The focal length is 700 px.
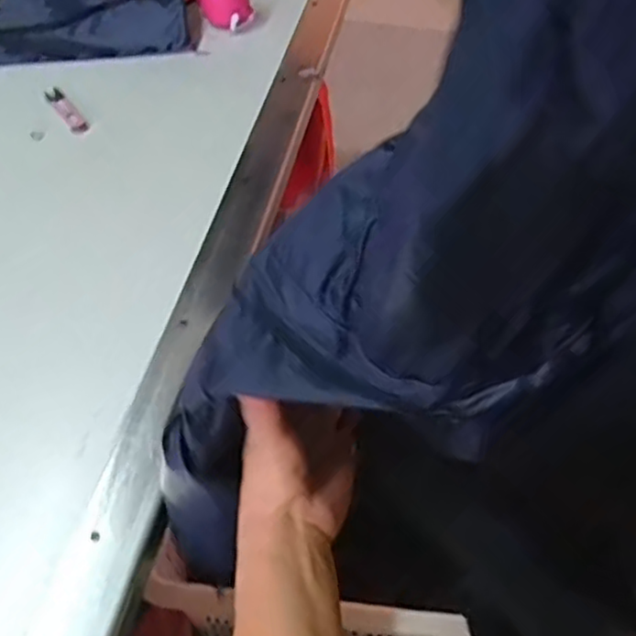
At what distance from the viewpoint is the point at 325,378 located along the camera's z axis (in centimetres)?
35.7

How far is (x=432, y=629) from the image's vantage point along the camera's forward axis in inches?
34.40

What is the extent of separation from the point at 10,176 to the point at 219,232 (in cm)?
25.2

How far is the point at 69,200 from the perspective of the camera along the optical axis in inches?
29.25

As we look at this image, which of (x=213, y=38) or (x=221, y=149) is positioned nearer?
(x=221, y=149)

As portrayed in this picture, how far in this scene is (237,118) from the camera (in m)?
0.800

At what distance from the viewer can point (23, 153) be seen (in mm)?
778

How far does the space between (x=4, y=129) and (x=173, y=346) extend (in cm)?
38.9

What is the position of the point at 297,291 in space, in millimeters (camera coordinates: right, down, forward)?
(-10, -13, 351)

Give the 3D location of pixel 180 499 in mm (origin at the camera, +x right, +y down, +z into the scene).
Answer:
(-92, 122, 470)

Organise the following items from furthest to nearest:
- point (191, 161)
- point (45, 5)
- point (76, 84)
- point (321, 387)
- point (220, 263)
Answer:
point (45, 5) > point (76, 84) > point (191, 161) > point (220, 263) > point (321, 387)

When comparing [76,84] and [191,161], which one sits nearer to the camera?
[191,161]

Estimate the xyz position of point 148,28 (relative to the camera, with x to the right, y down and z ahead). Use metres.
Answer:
(-0.218, -0.373, 0.892)

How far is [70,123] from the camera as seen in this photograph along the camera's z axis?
0.803 meters

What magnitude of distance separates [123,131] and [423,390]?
1.962ft

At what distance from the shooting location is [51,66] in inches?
34.26

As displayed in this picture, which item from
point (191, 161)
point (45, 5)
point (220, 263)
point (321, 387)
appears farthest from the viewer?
point (45, 5)

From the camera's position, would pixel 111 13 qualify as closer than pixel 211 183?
No

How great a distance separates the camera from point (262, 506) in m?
0.393

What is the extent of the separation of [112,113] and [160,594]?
61.0cm

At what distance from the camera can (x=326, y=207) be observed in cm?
34.8

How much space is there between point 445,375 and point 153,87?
2.135 feet

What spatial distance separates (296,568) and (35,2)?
88.1 centimetres
